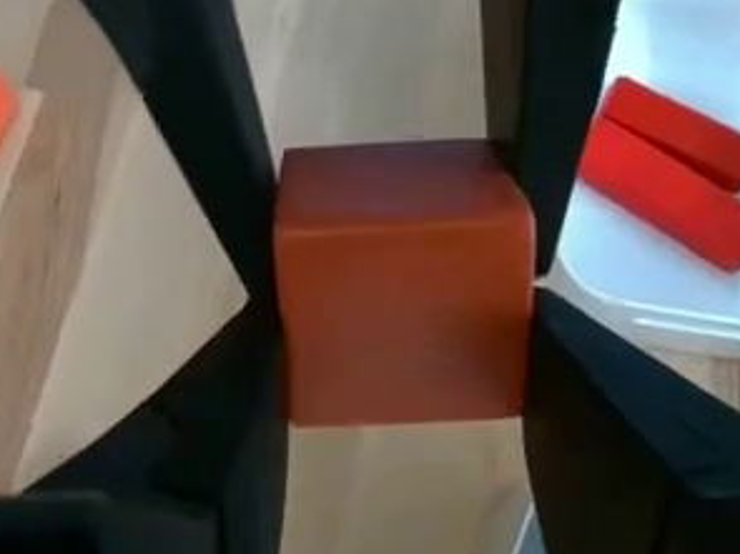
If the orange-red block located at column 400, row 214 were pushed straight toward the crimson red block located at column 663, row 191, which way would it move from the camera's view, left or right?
Right

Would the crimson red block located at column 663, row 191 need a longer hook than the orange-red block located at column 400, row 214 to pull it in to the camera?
Yes

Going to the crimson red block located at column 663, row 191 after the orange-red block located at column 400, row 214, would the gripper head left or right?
Right

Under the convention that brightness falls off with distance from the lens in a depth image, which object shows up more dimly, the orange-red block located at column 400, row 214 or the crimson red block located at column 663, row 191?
The crimson red block

